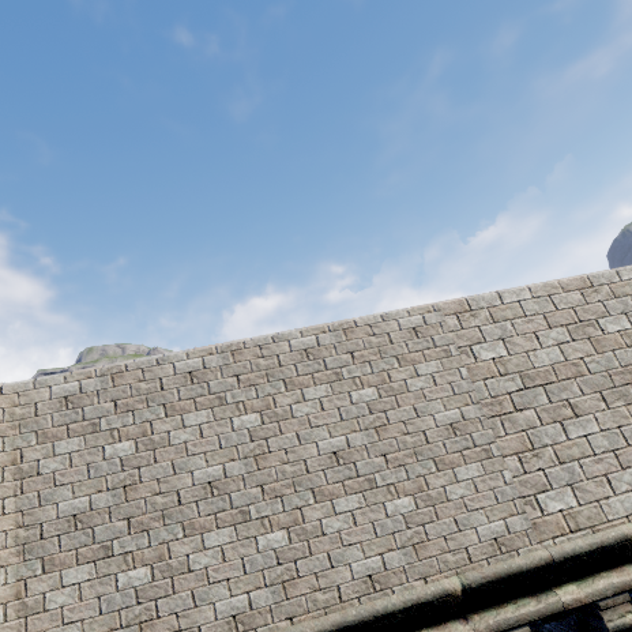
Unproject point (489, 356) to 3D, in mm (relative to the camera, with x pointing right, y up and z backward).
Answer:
(1744, -440, -4590)

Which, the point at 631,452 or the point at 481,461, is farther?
the point at 631,452

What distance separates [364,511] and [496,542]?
117 cm

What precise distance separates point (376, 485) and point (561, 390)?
2.18 metres

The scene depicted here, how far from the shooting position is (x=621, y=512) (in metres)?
4.07

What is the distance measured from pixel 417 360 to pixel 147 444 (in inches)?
106

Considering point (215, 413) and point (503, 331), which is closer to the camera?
point (215, 413)

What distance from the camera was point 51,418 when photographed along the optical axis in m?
3.58

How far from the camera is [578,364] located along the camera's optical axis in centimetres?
471

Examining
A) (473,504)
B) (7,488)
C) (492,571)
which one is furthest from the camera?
(473,504)

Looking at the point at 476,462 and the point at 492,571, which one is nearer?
the point at 492,571

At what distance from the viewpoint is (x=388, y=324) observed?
4560 mm

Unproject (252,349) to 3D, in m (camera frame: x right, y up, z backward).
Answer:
(-0.63, -0.35, -4.19)

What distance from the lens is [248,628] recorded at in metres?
3.14

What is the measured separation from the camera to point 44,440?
11.4 ft

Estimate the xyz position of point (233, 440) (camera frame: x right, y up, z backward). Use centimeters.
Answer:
(-74, -113, -376)

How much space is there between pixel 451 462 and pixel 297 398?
152 cm

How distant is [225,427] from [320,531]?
3.98 ft

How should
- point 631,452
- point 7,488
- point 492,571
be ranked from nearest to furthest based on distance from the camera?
point 7,488 → point 492,571 → point 631,452

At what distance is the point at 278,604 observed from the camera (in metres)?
3.25

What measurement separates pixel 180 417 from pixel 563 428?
3.64 metres

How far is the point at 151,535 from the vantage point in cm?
330

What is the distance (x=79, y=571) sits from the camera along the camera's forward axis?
310 cm
